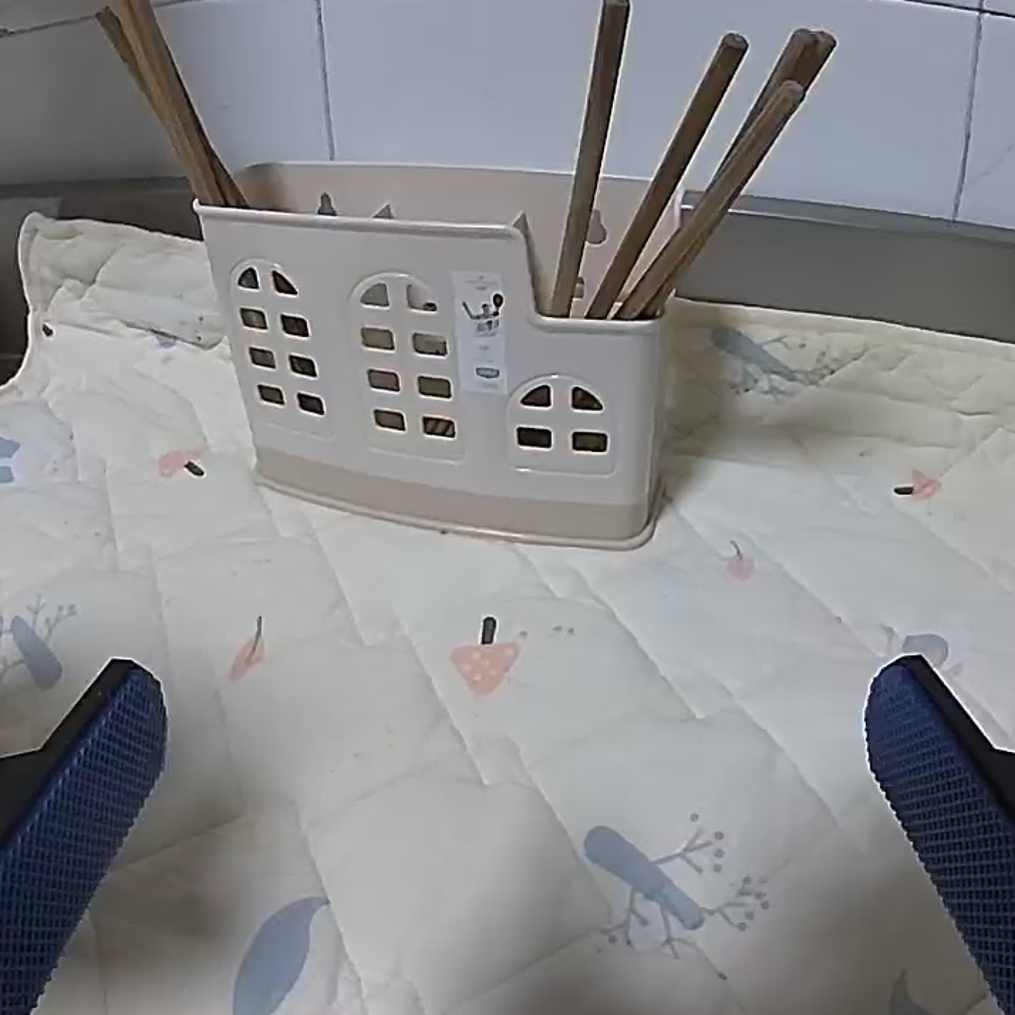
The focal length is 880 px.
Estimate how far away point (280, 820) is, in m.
0.26
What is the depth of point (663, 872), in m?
0.24
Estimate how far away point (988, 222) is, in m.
0.39
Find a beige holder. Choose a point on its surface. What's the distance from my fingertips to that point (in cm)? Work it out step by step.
Where the fingertips would meet: pixel (516, 664), depth ≈ 12.9 cm
Beige holder: pixel (405, 376), depth ≈ 34.7 cm
Forward = object depth - fingertip depth = 34.7 - 12.9 = 21.8 cm
Right of the fingertips ≈ -4.2 cm
Down from the fingertips ≈ -5.5 cm
Distance = √(forward² + right² + down²) = √(21.8² + (-4.2)² + (-5.5)²) = 22.9 cm
